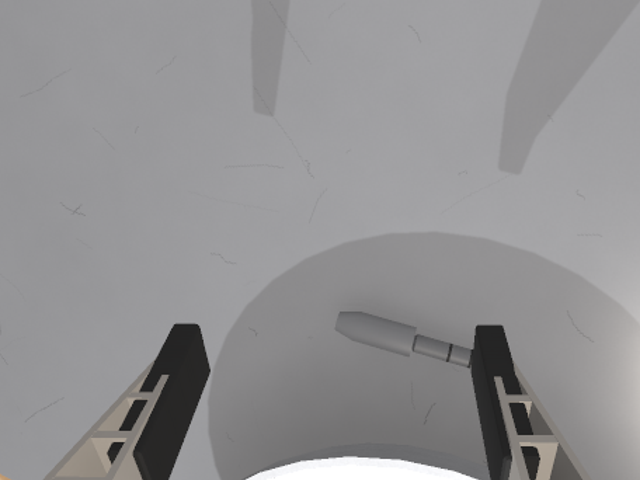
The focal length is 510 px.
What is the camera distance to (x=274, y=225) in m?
0.19

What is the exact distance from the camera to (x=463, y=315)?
0.18 m

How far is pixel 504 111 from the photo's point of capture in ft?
0.50

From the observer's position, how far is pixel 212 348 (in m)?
0.21

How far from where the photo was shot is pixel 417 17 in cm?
15.1

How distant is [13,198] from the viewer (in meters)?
0.22

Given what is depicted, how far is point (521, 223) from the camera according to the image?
0.16 metres

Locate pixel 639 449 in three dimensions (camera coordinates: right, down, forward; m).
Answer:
(0.113, 0.074, 0.175)

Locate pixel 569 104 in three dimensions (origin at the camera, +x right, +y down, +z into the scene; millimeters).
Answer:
(76, -41, 146)

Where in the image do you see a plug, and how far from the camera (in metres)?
[399, 338], 0.178 metres

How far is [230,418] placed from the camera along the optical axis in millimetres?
224
